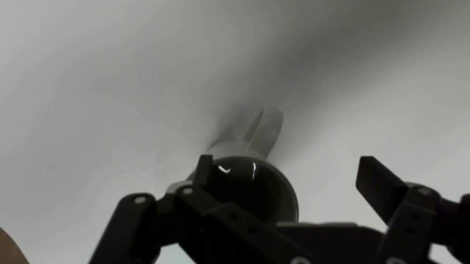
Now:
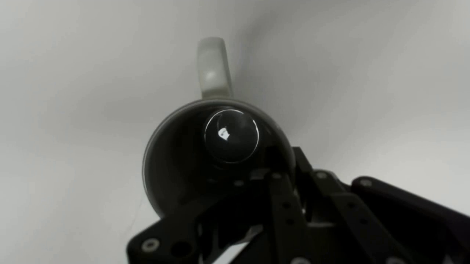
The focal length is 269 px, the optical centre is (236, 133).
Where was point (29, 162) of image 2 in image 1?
[175, 171]
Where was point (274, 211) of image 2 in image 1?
on the gripper
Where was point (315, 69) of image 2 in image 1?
[440, 123]
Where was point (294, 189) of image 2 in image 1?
on the gripper
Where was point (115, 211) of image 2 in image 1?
hidden
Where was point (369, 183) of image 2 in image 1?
on the gripper
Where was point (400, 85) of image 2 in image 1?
out of view
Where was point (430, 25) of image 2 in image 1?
out of view
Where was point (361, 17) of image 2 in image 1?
out of view
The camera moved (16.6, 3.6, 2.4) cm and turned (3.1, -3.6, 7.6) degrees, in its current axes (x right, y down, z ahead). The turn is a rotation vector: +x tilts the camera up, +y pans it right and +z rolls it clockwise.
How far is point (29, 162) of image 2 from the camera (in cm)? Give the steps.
Match in image 1: (175, 171)
Lens distortion: small
With the camera's turn undone = (175, 171) rotated by (-3.1, 3.6, -7.6) degrees = (198, 192)
Disparity in x = 198 - 29 = 169 px
Pixels from centre = 198 - 236 = -38 px
Depth = (focal length × move right - pixels from centre × move ahead) / disparity = (269 × 16.6 - (-38) × 2.4) / 169 = (4465.4 - (-91.2)) / 169 = 4556.6 / 169 = 27.0 cm
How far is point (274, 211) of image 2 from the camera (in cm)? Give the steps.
Match in image 1: it moves with the camera, so can't triangulate
Depth ≈ 9.4 cm
